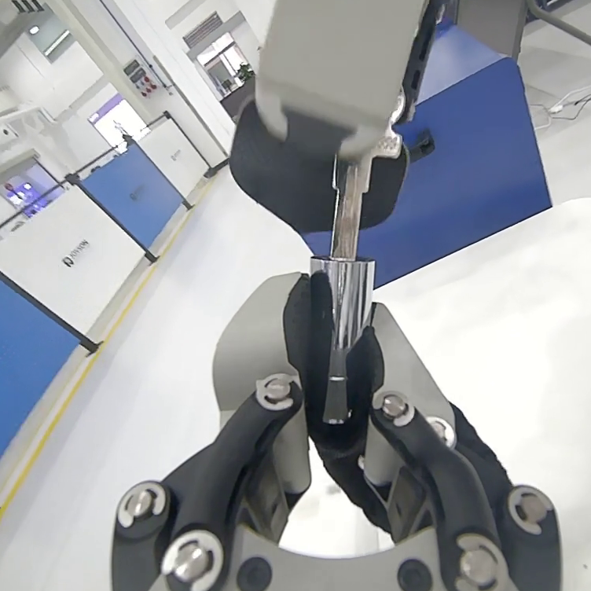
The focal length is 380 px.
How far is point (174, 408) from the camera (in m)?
1.899
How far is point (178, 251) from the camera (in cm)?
406.2
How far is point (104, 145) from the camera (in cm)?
507.0
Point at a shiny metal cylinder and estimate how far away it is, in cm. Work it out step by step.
Location: (350, 278)
Edges: (334, 423), (343, 258)
Size in pixels = √((343 - 334)² + (423 - 258)²) = 165 px
Real size ≈ 4.9 cm
Distance from the camera = focal length · real size / size in pixels = 380 · 4.9 / 165 = 11.3 cm
